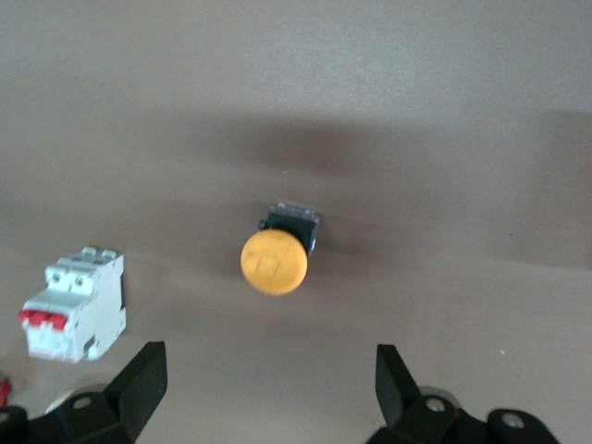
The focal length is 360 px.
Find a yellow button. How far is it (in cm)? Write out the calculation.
Pixel: (274, 263)
Endpoints: (242, 251), (305, 272)
Apparent size = sqrt((305 - 242)^2 + (272 - 251)^2) = 66 px
Actual size: about 3.9 cm
Distance = focal length * actual size / apparent size = 360 * 3.9 / 66 = 21.3 cm
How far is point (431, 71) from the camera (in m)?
0.239
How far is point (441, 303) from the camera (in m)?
0.292
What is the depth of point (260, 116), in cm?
25.6
